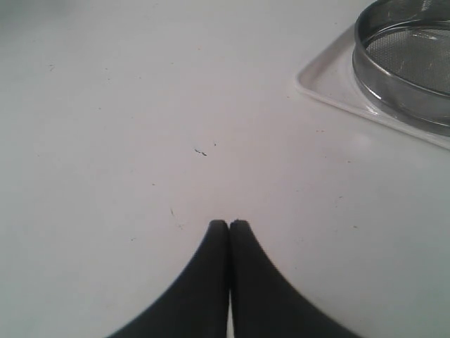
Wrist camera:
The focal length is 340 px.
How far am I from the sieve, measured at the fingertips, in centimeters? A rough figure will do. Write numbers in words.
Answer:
Forty-two centimetres
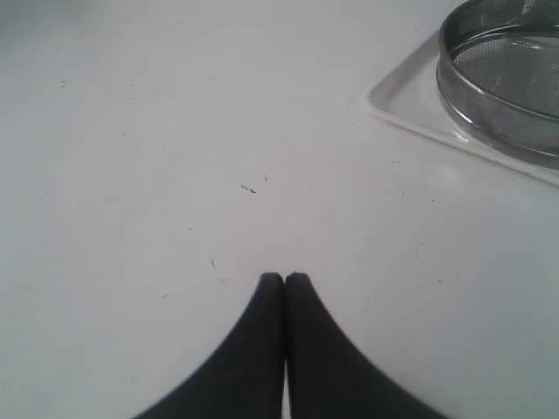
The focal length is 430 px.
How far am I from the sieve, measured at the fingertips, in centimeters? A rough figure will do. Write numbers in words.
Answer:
Thirty-seven centimetres
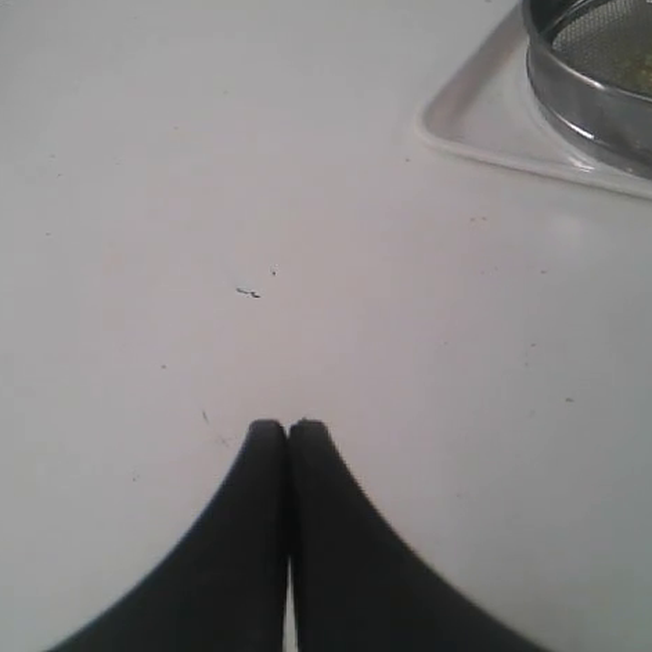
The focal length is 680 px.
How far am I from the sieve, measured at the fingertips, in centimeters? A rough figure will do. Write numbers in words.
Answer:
Thirty-eight centimetres
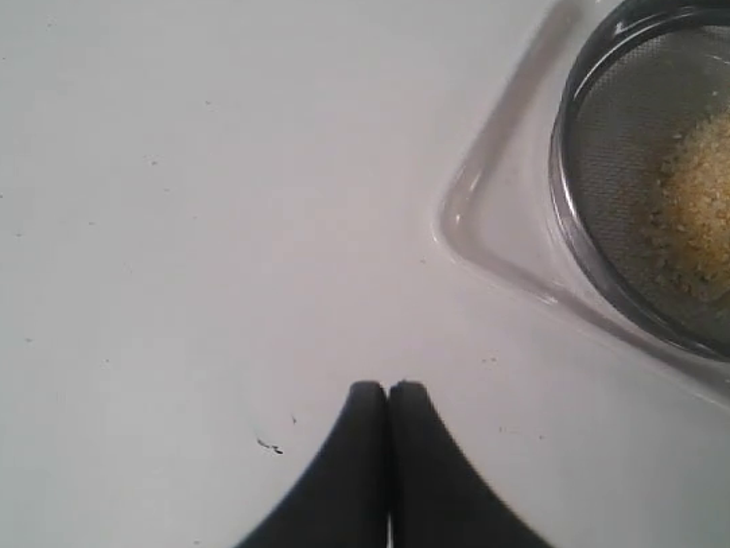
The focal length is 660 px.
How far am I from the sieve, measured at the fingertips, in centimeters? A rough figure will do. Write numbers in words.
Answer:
Thirty-six centimetres
